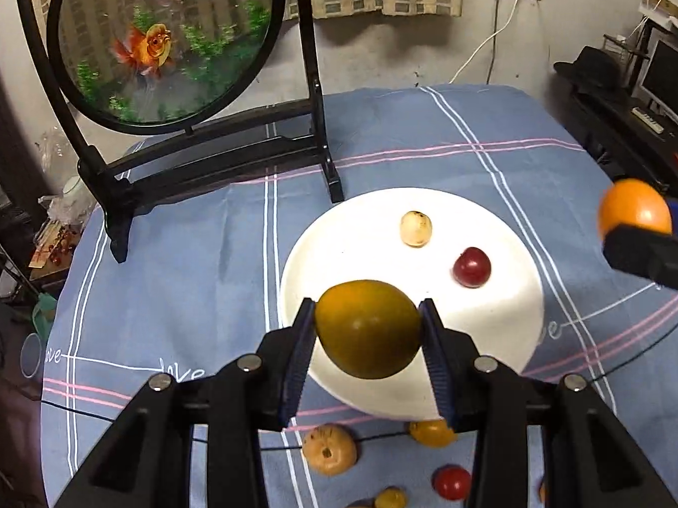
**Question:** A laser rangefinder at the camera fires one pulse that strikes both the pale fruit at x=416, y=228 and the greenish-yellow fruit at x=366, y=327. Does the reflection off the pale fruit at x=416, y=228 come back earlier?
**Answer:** No.

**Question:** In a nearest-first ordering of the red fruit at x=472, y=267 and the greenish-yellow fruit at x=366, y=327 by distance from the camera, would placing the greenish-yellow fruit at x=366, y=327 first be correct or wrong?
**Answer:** Correct.

